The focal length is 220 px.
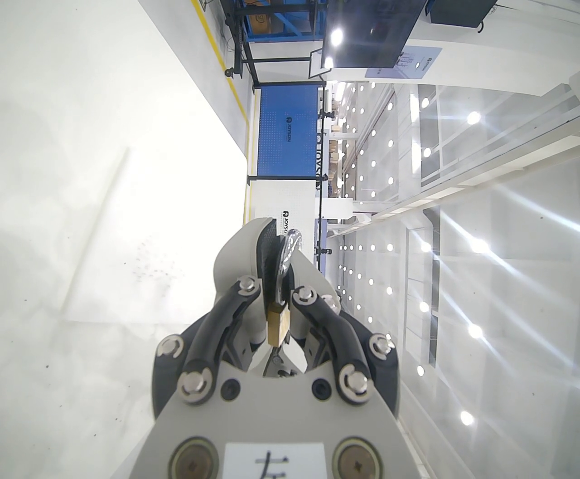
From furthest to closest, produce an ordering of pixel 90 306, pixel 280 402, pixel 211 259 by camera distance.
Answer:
pixel 211 259 > pixel 90 306 > pixel 280 402

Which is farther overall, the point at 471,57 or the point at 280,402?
the point at 471,57

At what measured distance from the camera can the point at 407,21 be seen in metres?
1.736

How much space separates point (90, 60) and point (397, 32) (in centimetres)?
277.0

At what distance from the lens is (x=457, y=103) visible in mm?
3698

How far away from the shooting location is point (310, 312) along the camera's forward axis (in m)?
0.085

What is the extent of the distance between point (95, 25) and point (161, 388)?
31.6 cm

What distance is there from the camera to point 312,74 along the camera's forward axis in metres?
2.736

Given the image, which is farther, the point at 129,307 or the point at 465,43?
the point at 465,43

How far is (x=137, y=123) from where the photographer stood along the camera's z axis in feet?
0.853

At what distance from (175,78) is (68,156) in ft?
0.740

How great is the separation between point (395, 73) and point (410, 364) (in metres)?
5.644

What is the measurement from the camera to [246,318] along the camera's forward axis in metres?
0.088

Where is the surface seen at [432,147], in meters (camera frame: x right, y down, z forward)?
(3.036, -1.871, 4.238)

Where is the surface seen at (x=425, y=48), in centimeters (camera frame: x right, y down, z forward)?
(165.1, -220.4, 229.7)

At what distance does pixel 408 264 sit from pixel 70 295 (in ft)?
19.230

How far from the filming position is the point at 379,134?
5745 mm

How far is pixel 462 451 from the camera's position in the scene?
135.37 inches

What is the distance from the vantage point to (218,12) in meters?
1.882

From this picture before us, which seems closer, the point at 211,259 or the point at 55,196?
the point at 55,196

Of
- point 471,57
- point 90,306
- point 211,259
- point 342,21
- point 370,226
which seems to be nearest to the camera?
point 90,306

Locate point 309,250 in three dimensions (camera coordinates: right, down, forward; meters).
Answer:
(0.417, 0.153, 3.250)

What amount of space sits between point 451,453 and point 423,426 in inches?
25.78
